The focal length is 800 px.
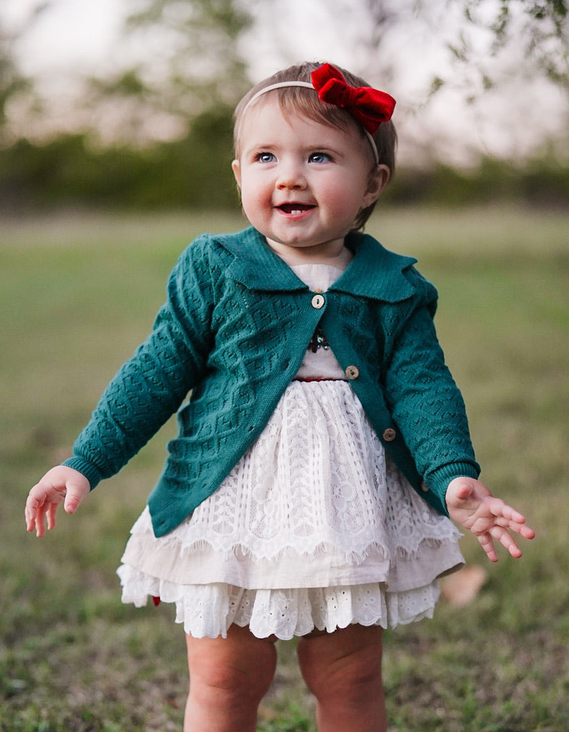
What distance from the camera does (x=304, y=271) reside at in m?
1.66

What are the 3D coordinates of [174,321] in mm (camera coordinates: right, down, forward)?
(-225, -91, 1642)

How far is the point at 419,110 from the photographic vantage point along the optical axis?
202 centimetres

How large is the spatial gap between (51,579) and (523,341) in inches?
187

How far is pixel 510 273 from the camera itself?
9543mm

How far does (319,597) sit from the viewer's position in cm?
155

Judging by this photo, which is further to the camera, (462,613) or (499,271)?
(499,271)

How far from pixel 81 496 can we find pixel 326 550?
0.48 metres

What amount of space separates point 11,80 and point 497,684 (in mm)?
11496

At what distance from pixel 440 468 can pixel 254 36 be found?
7.88 m

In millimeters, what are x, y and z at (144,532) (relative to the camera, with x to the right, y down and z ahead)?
(-288, 344, 1654)

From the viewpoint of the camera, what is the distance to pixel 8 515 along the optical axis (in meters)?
3.27

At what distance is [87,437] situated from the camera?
1597 mm

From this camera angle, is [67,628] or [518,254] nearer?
[67,628]

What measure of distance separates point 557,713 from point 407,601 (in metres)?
0.75

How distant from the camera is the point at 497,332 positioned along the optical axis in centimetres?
690

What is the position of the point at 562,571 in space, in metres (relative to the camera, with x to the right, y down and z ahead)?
(0.96, 0.71, 2.78)

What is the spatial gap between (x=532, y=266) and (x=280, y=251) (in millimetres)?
8775

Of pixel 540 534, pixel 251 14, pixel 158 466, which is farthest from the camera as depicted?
pixel 251 14

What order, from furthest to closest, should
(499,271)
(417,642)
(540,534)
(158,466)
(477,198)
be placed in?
(477,198) > (499,271) > (158,466) > (540,534) > (417,642)

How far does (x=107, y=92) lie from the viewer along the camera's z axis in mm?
15705

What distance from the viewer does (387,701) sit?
2.17 m

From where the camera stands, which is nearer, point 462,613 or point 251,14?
point 462,613
